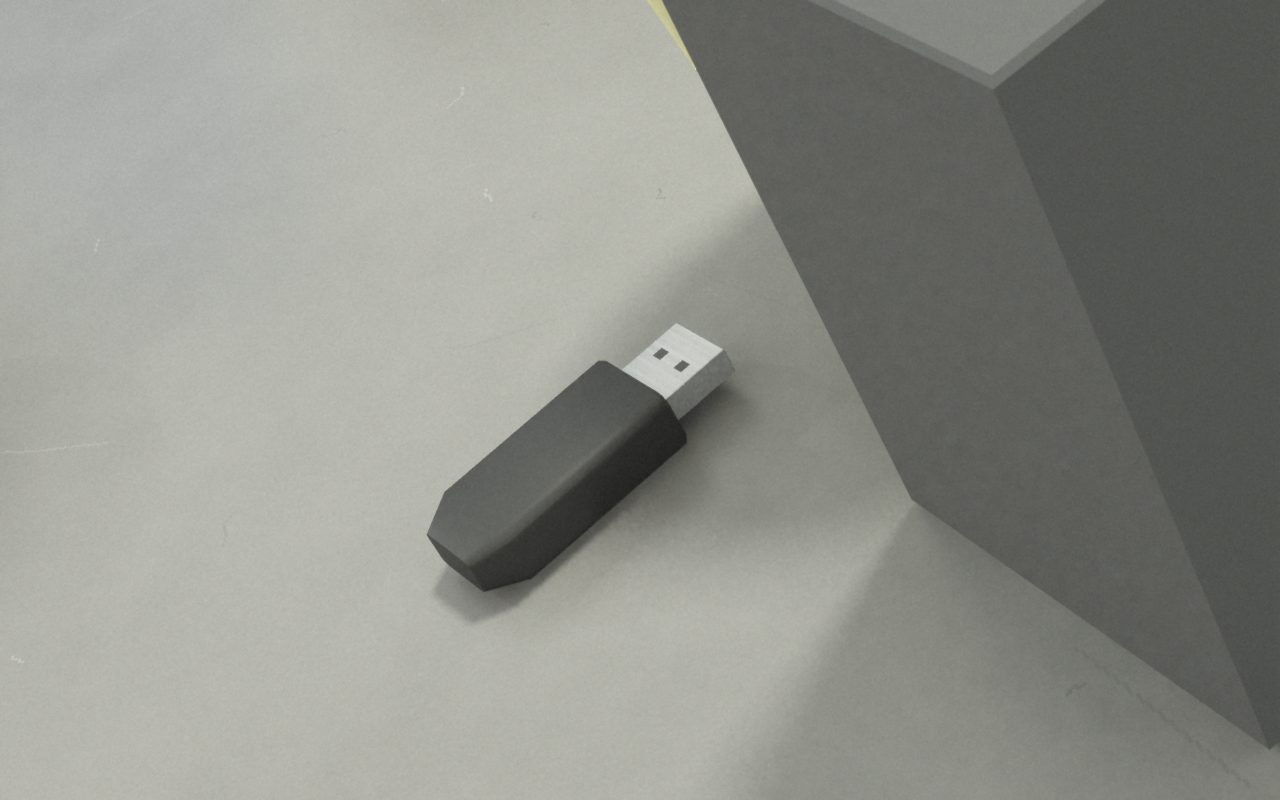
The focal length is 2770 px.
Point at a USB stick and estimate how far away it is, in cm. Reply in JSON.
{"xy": [574, 461], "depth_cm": 38.1}
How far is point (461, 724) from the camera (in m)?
0.367
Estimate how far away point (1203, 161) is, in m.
0.267
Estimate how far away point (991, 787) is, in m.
0.322
